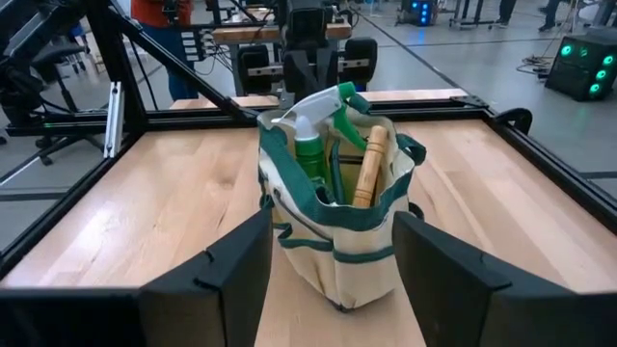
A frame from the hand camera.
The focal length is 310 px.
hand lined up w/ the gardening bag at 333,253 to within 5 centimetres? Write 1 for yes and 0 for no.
0
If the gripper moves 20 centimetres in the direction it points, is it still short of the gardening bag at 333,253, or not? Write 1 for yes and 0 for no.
0
